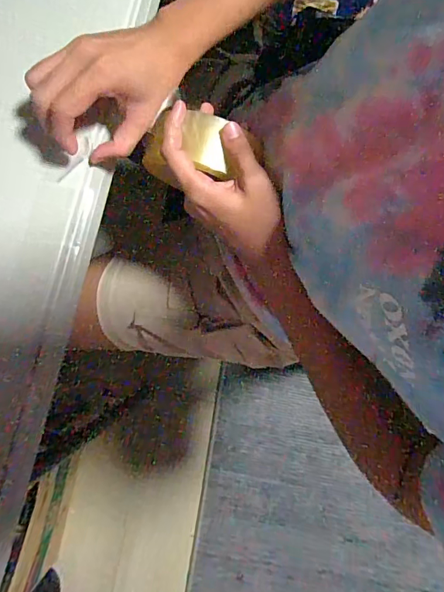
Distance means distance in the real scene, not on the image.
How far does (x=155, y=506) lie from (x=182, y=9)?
1180 mm

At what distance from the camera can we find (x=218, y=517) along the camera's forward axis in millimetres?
1054

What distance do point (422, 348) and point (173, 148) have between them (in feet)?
0.764

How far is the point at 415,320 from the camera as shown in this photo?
0.715 feet

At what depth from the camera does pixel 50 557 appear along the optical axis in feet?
3.578

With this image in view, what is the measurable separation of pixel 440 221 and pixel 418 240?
0.052ft

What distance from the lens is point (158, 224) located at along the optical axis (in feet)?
1.708

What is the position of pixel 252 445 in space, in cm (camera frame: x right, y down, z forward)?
(7.7, 32.6, 106.7)

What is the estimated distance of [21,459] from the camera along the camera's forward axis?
509mm

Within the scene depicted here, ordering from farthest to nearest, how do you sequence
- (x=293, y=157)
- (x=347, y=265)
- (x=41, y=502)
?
(x=41, y=502), (x=293, y=157), (x=347, y=265)

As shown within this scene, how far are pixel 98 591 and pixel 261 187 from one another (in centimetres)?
110.5

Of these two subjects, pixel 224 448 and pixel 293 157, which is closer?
pixel 293 157

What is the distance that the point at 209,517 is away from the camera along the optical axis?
105.7 cm

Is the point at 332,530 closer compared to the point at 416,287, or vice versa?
the point at 416,287

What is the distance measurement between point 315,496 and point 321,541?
0.299 ft

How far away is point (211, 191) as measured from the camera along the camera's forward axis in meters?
0.328

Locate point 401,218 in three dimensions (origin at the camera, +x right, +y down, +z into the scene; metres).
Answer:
(0.100, -0.046, 0.217)

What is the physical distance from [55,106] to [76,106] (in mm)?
19

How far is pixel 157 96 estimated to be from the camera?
318 millimetres

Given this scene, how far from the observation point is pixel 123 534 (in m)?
1.166

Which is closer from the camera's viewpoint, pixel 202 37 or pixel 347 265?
pixel 347 265

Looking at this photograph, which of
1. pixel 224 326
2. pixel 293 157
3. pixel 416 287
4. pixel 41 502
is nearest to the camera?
pixel 416 287

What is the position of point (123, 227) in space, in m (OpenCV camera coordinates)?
(-0.126, -0.097, 0.523)
